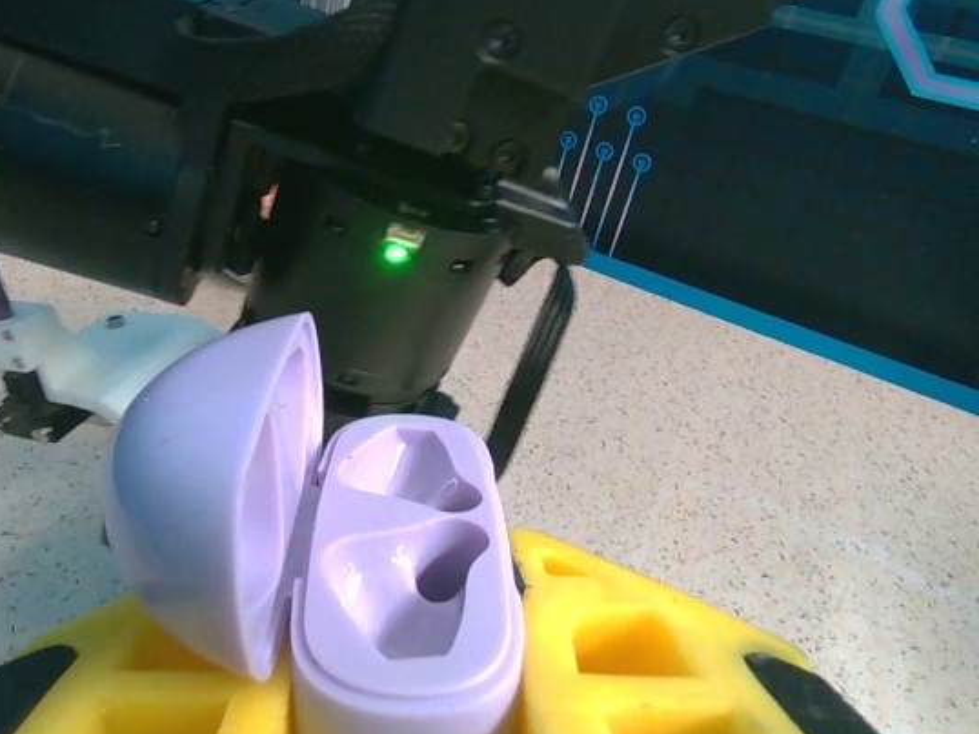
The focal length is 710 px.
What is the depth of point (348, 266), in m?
0.146
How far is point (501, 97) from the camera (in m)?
0.114
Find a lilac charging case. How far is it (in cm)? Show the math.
Location: (366, 543)
Opposite edges: (152, 383), (516, 705)
Size in pixels = √((516 − 152)² + (705 − 383)²) = 486 px
True size ≈ 4.3 cm
Depth = focal length × true size / size in pixels = 710 × 4.3 / 486 = 6.3 cm
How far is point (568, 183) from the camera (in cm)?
70.0
